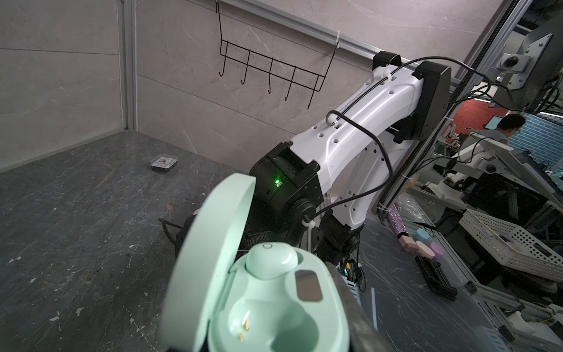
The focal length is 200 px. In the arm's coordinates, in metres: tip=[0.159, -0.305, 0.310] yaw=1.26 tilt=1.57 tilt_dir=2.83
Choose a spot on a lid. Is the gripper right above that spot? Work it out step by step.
Lid: pixel (208, 252)
Spot straight below the gripper: (279, 280)
Gap right in the image ≈ -0.031 m
Gap up in the image ≈ -0.017 m (measured in the arm's xy plane; from this camera angle, the point appears above the landing spot)
Image right, in the arm's axes = (cos(yaw), sin(yaw)) = (cos(1.26), sin(1.26)) = (0.306, 0.952)
Image up, in the arm's axes = (-sin(yaw), cos(yaw)) = (-0.952, 0.306)
Move = gap right × image right + gap up × image up = -0.031 × (0.306, 0.952) + (-0.017) × (-0.952, 0.306) = (0.007, -0.035) m
New position = tip + move = (0.159, -0.305) + (0.007, -0.035) = (0.166, -0.340) m
Distance to move = √(0.007² + (-0.035)²) = 0.036 m
Lined up (within 0.02 m)? 0.036 ≥ 0.02, so no
